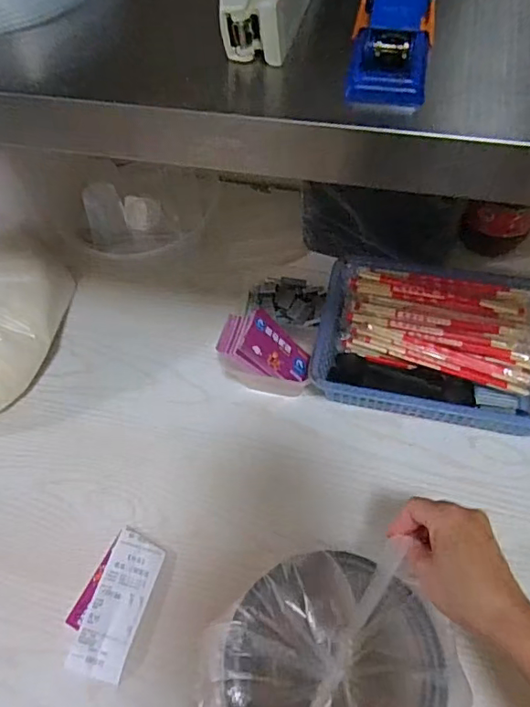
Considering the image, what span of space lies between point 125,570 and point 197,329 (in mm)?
297

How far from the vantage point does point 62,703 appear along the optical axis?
46.7 centimetres

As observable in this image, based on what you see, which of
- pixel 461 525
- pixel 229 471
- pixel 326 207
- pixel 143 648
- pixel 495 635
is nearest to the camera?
pixel 495 635

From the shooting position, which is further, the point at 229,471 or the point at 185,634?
the point at 229,471

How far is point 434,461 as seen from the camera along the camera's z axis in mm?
564

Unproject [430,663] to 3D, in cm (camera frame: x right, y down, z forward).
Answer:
(12.3, 23.1, 38.5)

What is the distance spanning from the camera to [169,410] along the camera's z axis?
62.3 centimetres

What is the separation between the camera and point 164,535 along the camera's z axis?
54.3cm

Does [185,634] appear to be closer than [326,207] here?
Yes

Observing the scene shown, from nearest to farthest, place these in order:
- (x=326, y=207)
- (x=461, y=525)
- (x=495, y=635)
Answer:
(x=495, y=635) → (x=461, y=525) → (x=326, y=207)

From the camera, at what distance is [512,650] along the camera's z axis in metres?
0.32

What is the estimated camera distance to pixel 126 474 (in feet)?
1.92

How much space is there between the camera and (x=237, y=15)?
10.53 inches

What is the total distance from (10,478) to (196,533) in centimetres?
23.1

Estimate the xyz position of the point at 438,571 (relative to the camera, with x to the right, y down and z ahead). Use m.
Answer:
(0.123, 0.155, 0.370)

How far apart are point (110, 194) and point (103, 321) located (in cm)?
16.8

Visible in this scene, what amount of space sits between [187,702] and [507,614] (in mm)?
301

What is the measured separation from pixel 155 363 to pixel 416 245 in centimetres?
37.4

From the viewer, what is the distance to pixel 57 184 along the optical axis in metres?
0.67

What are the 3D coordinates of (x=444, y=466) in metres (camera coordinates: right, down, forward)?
(0.194, 0.122, 0.560)

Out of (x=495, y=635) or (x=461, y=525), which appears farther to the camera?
(x=461, y=525)

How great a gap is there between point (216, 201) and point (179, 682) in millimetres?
556

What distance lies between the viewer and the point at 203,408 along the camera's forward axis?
24.46 inches
